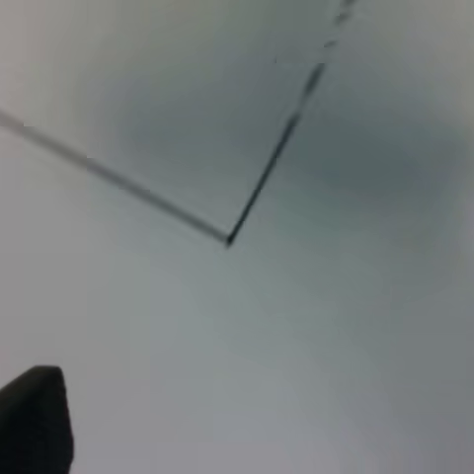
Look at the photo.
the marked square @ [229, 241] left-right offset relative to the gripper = 23 millimeters left
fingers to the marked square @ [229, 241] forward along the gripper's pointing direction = 110 millimeters
